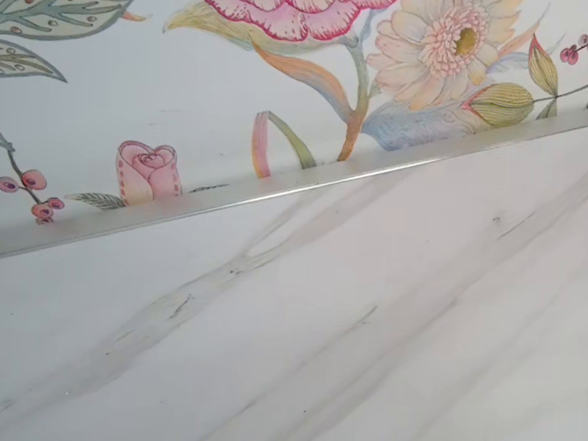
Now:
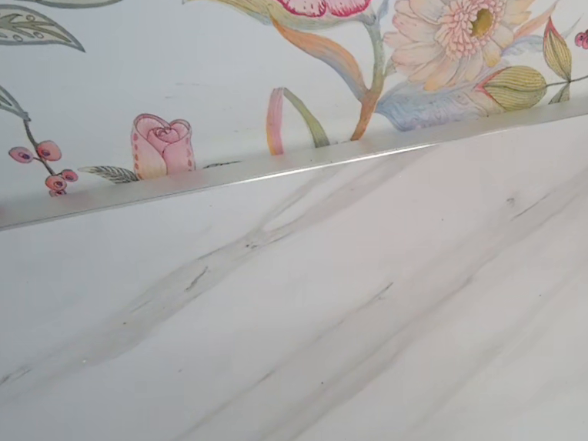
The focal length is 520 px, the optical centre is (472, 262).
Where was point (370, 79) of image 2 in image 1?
[355, 100]
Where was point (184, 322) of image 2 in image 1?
[167, 352]
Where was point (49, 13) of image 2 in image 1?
[30, 45]
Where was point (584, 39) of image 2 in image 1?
[570, 55]
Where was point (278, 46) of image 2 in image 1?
[260, 71]
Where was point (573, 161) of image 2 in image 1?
[560, 178]
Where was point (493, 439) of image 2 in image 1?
out of view
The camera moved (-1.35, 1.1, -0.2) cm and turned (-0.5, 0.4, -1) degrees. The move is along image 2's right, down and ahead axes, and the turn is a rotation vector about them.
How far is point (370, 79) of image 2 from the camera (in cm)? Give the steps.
Match in image 1: (355, 100)
Lens distortion: small, but non-square pixels can throw off triangulation
Depth ≈ 44.8 cm
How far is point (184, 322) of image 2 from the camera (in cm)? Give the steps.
Match in image 1: (167, 352)
Lens distortion: small, but non-square pixels can throw off triangulation
Depth ≈ 34.4 cm
